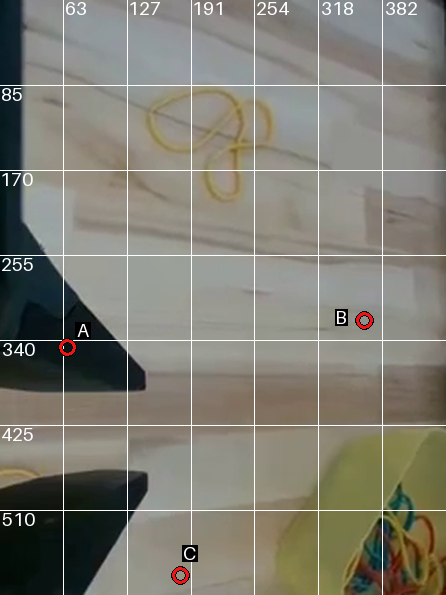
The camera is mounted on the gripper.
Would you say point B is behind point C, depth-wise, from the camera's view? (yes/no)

Yes.

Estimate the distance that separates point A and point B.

34.6 centimeters.

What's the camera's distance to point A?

7.1 centimeters.

